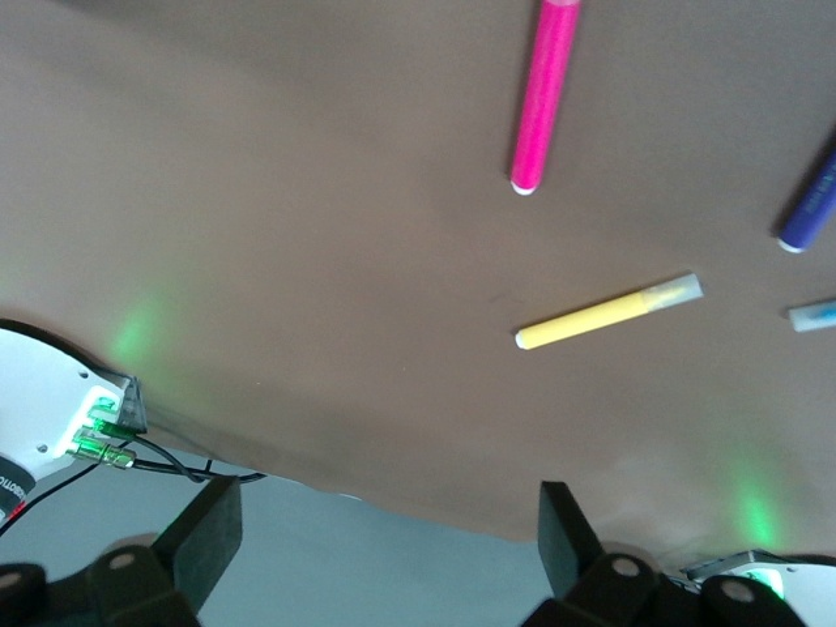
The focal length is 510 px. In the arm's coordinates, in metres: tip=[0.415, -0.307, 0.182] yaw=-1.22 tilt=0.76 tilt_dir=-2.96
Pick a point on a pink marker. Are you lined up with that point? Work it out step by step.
Pink marker: pixel (538, 137)
Where the gripper would land, going straight down: (452, 179)
Offset right in the image ≈ 0.043 m
Offset up in the image ≈ 0.034 m
Image right, in the arm's axes = (cos(yaw), sin(yaw)) = (cos(-1.22), sin(-1.22)) = (0.344, -0.939)
Image up, in the arm's axes = (-sin(yaw), cos(yaw)) = (0.939, 0.344)
Move = offset right * image right + offset up * image up = 0.043 * (0.344, -0.939) + 0.034 * (0.939, 0.344) = (0.047, -0.029) m
Goal = tip + move = (0.415, -0.307) + (0.047, -0.029) = (0.462, -0.336) m
Distance to move = sqrt(0.047^2 + (-0.029)^2) = 0.055 m
Lined up (within 0.02 m)? 0.055 >= 0.02, so no
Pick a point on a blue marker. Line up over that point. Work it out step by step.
Blue marker: pixel (811, 214)
Where the gripper would land, going straight down: (452, 179)
Offset right in the image ≈ 0.191 m
Offset up in the image ≈ -0.001 m
Image right, in the arm's axes = (cos(yaw), sin(yaw)) = (cos(-1.22), sin(-1.22)) = (0.344, -0.939)
Image up, in the arm's axes = (-sin(yaw), cos(yaw)) = (0.939, 0.344)
Move = offset right * image right + offset up * image up = 0.191 * (0.344, -0.939) + (-0.001) * (0.939, 0.344) = (0.065, -0.180) m
Goal = tip + move = (0.415, -0.307) + (0.065, -0.180) = (0.480, -0.487) m
Distance to move = sqrt(0.065^2 + (-0.180)^2) = 0.191 m
Lined up before moving (within 0.02 m)? 0.191 >= 0.02, so no
